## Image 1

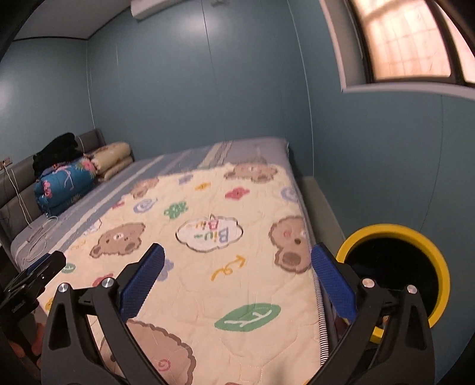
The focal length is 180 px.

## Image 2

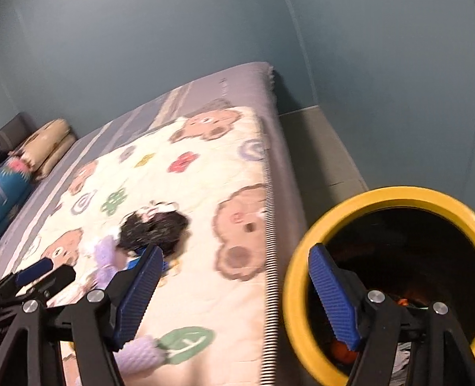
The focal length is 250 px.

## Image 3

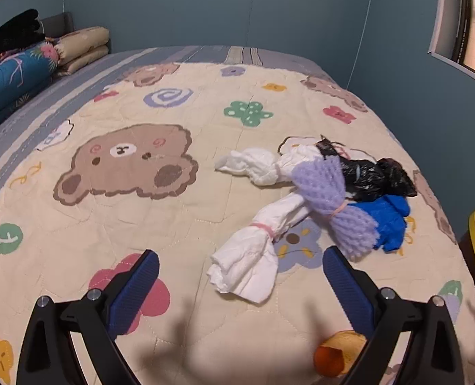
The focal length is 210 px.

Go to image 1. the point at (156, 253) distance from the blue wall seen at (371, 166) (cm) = 82
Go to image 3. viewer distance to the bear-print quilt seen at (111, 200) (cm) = 23
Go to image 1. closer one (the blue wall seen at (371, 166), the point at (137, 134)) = blue wall seen at (371, 166)
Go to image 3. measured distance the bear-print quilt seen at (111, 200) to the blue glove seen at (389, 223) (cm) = 34
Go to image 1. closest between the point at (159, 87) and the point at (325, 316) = point at (325, 316)
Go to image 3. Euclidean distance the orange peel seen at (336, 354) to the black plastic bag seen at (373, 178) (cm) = 22
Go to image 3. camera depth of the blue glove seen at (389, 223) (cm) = 20
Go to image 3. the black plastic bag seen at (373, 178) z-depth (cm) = 24
